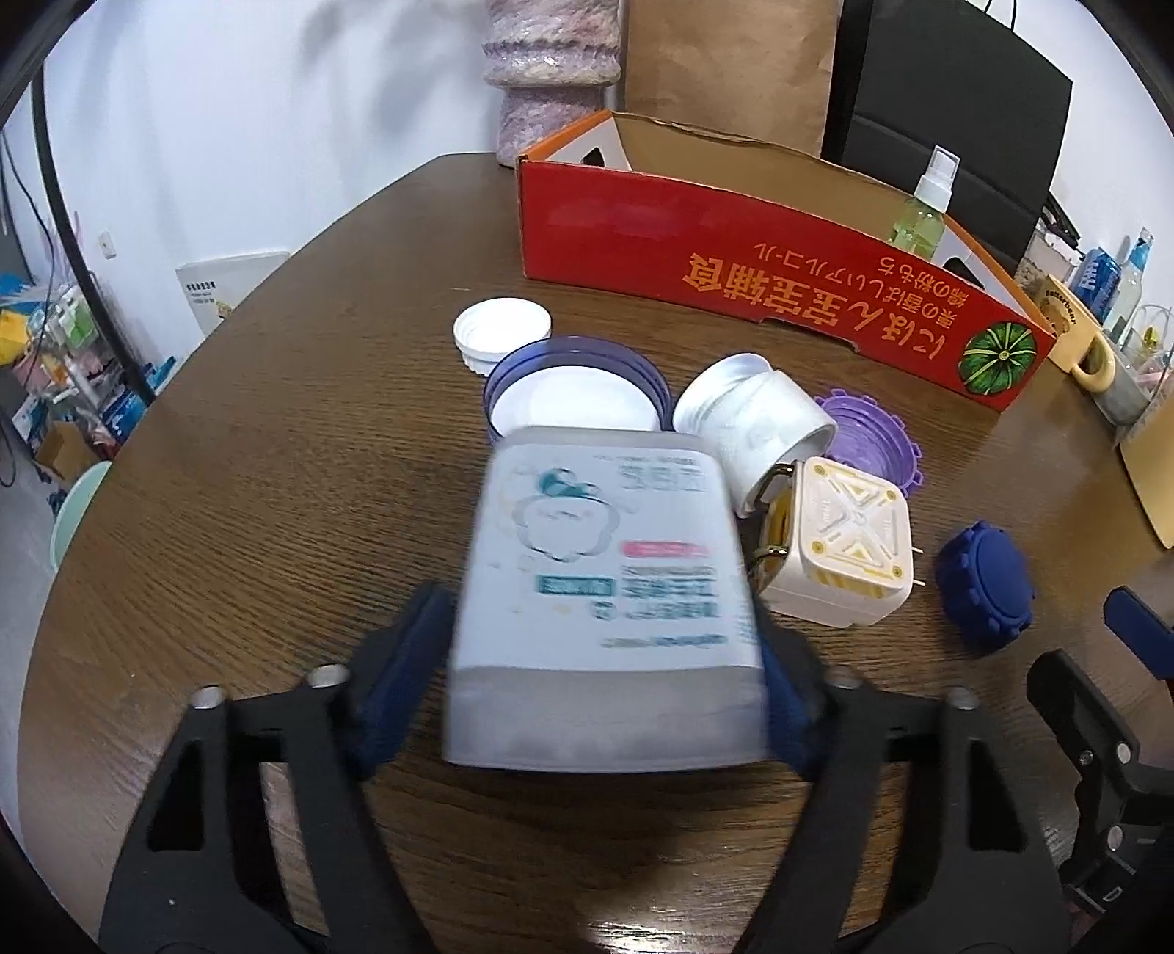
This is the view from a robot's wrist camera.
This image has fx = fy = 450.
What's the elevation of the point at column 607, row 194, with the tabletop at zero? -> 57 mm.
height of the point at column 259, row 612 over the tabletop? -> 0 mm.
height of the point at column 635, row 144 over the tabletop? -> 40 mm.
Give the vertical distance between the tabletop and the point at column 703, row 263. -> 30 mm.
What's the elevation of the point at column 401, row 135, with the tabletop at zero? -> 28 mm.
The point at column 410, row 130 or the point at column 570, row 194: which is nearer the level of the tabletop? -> The point at column 410, row 130.
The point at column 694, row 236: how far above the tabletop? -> 44 mm.
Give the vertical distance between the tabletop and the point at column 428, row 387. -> 0 mm.
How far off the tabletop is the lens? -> 126 mm.
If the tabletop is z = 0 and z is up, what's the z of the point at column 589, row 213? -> 46 mm.
